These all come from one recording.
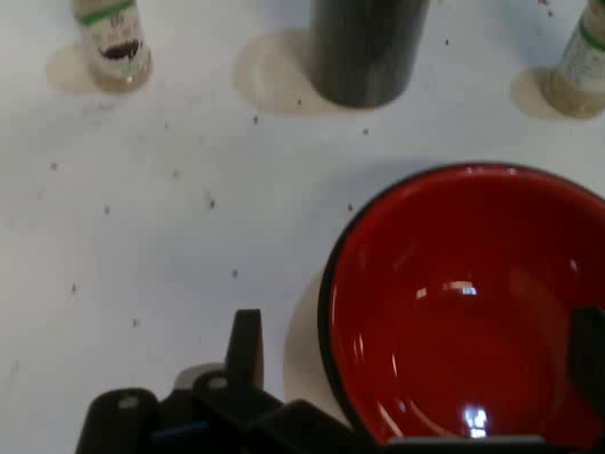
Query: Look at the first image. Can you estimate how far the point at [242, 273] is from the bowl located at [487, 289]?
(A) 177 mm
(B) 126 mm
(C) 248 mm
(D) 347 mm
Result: B
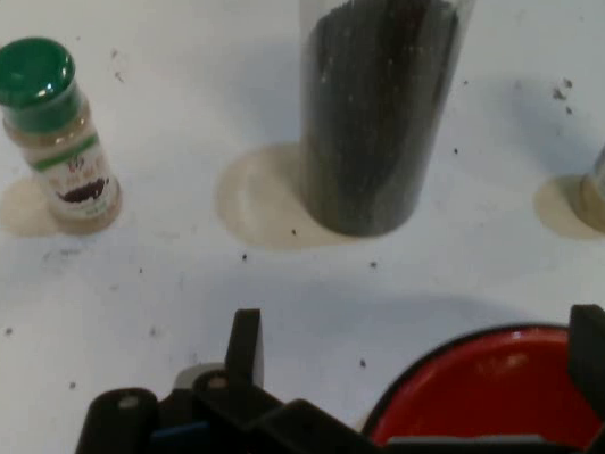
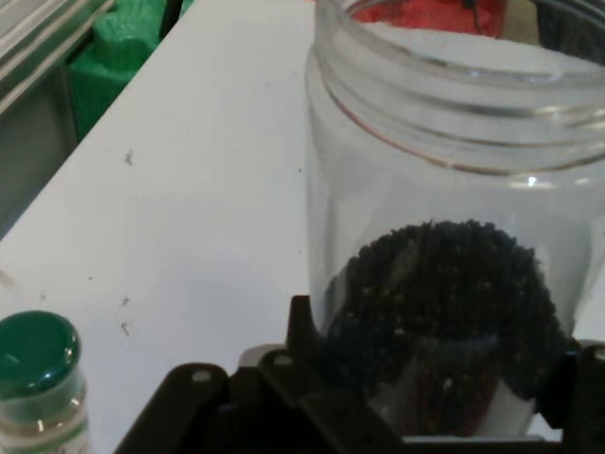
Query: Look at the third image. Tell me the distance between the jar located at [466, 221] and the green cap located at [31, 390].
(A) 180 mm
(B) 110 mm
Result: A
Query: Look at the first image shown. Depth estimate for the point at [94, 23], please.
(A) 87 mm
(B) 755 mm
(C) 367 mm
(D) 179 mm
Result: C
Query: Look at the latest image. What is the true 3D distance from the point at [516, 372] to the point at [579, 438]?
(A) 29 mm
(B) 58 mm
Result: A
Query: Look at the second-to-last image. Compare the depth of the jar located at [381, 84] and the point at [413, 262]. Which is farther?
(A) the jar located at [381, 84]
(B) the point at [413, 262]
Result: B
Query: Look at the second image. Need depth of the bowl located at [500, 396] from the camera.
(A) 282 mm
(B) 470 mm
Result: A
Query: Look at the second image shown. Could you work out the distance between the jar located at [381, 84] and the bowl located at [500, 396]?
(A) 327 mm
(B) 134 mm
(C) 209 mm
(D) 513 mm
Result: B
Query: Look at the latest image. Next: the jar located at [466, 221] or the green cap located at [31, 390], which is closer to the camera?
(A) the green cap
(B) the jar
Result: B
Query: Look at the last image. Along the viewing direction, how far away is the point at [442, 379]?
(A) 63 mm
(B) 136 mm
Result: B
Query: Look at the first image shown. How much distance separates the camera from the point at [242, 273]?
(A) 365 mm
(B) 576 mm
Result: A
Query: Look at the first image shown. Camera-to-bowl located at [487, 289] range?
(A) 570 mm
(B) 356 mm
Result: B
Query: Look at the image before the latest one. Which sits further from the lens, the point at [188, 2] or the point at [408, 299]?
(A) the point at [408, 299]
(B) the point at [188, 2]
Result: B
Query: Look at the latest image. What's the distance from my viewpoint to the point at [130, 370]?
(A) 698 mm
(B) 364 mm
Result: B
